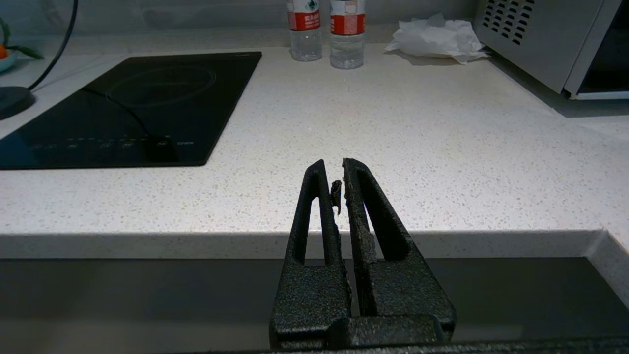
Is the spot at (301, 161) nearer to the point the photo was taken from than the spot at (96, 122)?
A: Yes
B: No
A
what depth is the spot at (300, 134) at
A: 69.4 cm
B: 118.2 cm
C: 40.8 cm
C
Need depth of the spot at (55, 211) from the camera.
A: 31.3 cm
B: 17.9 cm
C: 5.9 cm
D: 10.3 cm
A
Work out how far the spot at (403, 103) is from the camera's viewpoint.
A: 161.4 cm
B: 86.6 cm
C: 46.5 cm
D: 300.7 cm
C
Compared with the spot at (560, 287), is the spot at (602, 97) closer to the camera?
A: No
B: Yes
A
